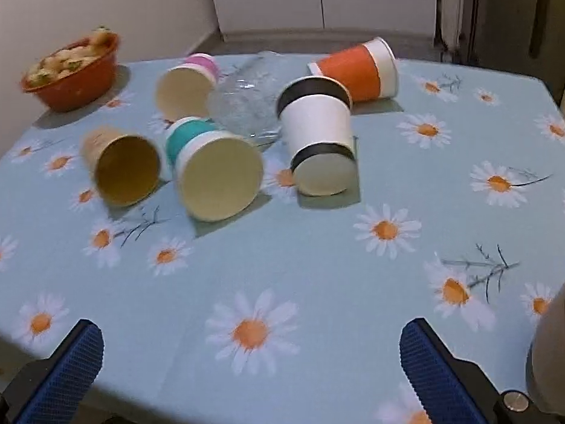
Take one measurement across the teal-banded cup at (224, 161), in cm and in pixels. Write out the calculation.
Real size ≈ 7.2 cm
Opposite edges: (174, 178), (258, 151)
Size in pixels = √((258 − 174)² + (178 − 151)²) = 88 px
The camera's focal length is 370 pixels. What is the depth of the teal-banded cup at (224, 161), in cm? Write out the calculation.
Depth = focal length × real size / size in pixels = 370 × 7.2 / 88 = 30.3 cm
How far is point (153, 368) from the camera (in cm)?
24.2
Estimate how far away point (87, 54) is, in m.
0.544
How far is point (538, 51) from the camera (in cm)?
77.9
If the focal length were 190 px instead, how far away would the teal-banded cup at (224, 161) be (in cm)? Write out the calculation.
Depth = focal length × real size / size in pixels = 190 × 7.2 / 88 = 15.5 cm
